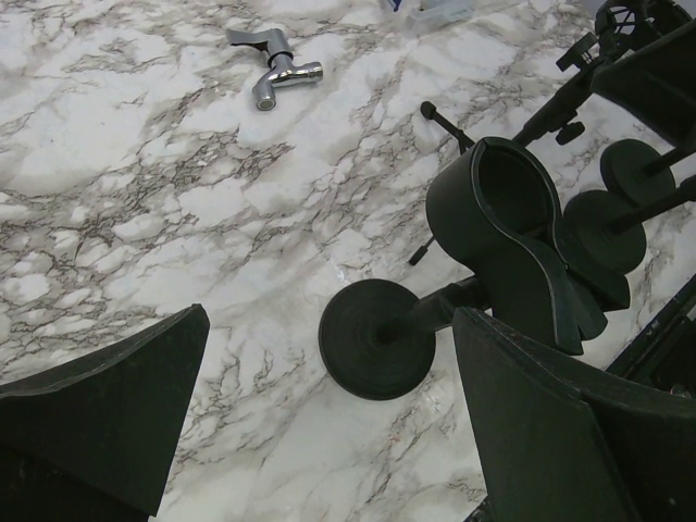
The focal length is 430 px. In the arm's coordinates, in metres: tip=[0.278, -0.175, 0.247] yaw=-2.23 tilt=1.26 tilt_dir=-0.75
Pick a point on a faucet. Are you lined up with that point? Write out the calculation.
Faucet: at (272, 42)
Where the gripper would land if it went straight down: (270, 386)
Error right in the picture ≈ -0.025 m
Error up in the picture ≈ 0.336 m
Picture right, in the arm's axes = (cos(yaw), sin(yaw)) = (cos(-2.23), sin(-2.23)) = (-0.612, -0.790)
Picture up, in the arm's axes = (-sin(yaw), cos(yaw)) = (0.790, -0.612)
Move = error right × picture right + error up × picture up = -0.025 × (-0.612, -0.790) + 0.336 × (0.790, -0.612) = (0.281, -0.186) m
New position = tip + move = (0.278, -0.175) + (0.281, -0.186) = (0.559, -0.361) m
Length of the move = √(0.281² + (-0.186)²) = 0.337 m
Lined up (within 0.02 m)? 0.337 ≥ 0.02, so no
